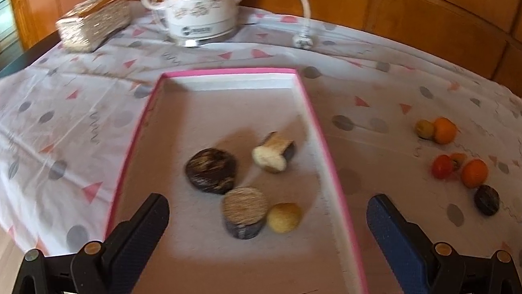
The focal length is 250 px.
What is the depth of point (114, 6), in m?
0.461
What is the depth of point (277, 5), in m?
0.513
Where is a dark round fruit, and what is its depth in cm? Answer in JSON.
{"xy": [211, 168], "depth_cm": 20.3}
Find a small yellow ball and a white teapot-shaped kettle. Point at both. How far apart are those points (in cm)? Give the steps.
Small yellow ball: pixel (284, 218), depth ≈ 18.0 cm
White teapot-shaped kettle: pixel (199, 4), depth ≈ 39.1 cm
Offset in the image plane ≈ 31.2 cm
Depth offset = 39.1 - 18.0 = 21.1 cm
Distance = √(offset in the image plane² + depth offset²) = √(31.2² + 21.1²) = 37.7 cm
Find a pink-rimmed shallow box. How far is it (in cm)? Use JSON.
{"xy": [322, 141], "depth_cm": 23.1}
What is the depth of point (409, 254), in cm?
6.5
